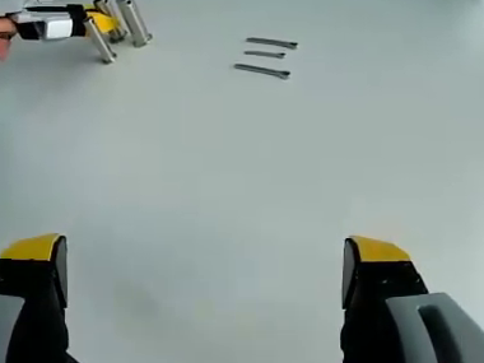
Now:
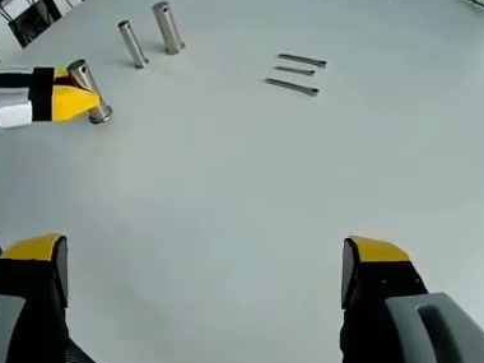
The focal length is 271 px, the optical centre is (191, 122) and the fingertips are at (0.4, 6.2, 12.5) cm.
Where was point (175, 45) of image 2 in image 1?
[142, 37]
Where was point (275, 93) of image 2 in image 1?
[245, 79]
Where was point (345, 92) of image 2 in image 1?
[319, 73]
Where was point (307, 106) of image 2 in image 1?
[279, 90]
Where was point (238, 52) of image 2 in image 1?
[206, 39]
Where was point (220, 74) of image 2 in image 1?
[189, 63]
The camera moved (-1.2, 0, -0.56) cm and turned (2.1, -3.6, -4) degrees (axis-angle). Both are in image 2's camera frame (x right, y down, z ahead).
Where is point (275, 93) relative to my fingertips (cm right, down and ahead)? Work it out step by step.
Same point in image 1: (245, 79)
Lens distortion: too large to triangulate
Estimated depth ~ 24.1 cm
Right of the camera ~ 7.7 cm
Down from the camera ~ -2.7 cm
Offset = (right, down, depth) - fingertips = (7.7, -2.7, 24.1) - (0.4, 6.2, 12.5) = (7.3, -8.9, 11.6) cm
Between the fingers? no
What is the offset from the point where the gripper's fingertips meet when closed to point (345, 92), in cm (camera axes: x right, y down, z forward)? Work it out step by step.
Same point in image 1: (319, 73)
Lens distortion: too large to triangulate
Estimated depth ~ 22.0 cm
Right of the camera ~ 14.2 cm
Down from the camera ~ -2.8 cm
Offset = (right, down, depth) - fingertips = (14.2, -2.8, 22.0) - (0.4, 6.2, 12.5) = (13.8, -9.0, 9.5) cm
Between the fingers? no
